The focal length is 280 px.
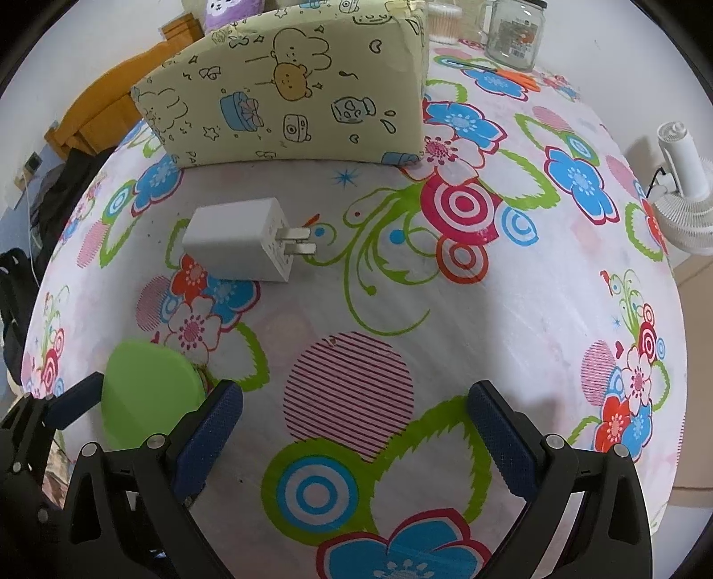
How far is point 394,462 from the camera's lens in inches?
4.13

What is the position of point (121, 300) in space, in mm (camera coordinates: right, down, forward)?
(-170, -3, 148)

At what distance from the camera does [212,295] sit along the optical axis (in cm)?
14.0

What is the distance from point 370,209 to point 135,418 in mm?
181

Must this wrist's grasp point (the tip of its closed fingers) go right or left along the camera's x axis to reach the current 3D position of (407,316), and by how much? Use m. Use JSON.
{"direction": "right", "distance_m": 0.024}

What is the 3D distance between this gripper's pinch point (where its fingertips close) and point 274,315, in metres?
0.05

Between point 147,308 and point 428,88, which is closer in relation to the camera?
point 147,308

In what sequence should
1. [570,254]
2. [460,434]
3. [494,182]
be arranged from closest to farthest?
[460,434] < [570,254] < [494,182]

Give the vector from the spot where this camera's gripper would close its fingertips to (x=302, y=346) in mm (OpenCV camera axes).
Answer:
(-25, -17, -3)

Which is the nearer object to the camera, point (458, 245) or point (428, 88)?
point (458, 245)

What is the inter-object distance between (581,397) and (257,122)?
0.24m

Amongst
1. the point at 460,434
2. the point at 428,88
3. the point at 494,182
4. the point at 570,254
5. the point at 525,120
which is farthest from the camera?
the point at 428,88

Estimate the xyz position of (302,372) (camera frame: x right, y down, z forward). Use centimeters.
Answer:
(-2.4, 3.1, 12.2)

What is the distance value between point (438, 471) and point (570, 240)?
0.16m

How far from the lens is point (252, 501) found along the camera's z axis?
0.333 feet

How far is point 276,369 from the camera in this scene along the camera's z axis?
123 millimetres

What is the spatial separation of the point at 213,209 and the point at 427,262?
0.11 meters

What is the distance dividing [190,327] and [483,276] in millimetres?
162

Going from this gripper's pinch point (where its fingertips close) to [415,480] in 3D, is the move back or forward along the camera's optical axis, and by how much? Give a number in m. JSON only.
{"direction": "back", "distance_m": 0.028}

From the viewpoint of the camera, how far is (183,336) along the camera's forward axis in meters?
0.13

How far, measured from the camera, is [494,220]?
5.55 inches

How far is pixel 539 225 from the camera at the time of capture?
5.43 inches

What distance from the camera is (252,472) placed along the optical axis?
107 millimetres

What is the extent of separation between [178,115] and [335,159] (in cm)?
12.0

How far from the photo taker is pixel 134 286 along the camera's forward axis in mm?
150

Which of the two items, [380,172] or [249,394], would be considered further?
[380,172]

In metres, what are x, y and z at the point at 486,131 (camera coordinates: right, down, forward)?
(0.107, -0.142, 0.172)
